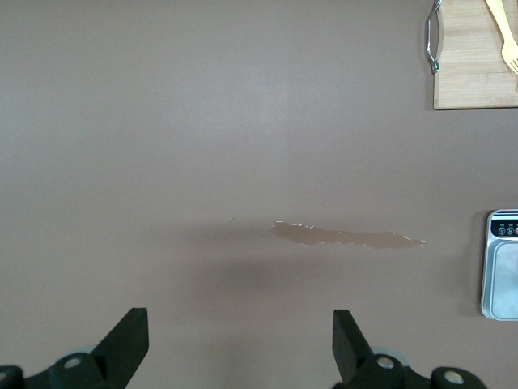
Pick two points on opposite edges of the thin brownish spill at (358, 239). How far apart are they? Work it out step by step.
Physical size ≈ 26.9 cm
Edge pixels: (273, 231), (419, 245)
Apparent size = √((419 - 273)² + (245 - 231)²) = 147 px
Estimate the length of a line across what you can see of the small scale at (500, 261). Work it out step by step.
Physical size ≈ 19.6 cm
Edge pixels: (499, 210), (499, 319)
Apparent size = 319 - 210 = 109 px
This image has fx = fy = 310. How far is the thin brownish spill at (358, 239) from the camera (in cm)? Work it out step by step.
Distance from the camera = focal length · physical size / apparent size = 310 · 26.9 / 147 = 56.7 cm
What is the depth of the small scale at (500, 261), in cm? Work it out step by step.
Distance from the camera = focal length · physical size / apparent size = 310 · 19.6 / 109 = 55.7 cm
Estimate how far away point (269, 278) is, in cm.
58.6
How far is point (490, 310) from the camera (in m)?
0.555
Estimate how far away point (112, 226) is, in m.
0.578
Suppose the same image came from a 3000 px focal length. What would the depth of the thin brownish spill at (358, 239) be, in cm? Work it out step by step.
Distance from the camera = focal length · physical size / apparent size = 3000 · 26.9 / 147 = 549.0 cm
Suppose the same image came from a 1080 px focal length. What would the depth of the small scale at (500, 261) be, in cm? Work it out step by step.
Distance from the camera = focal length · physical size / apparent size = 1080 · 19.6 / 109 = 194.2 cm
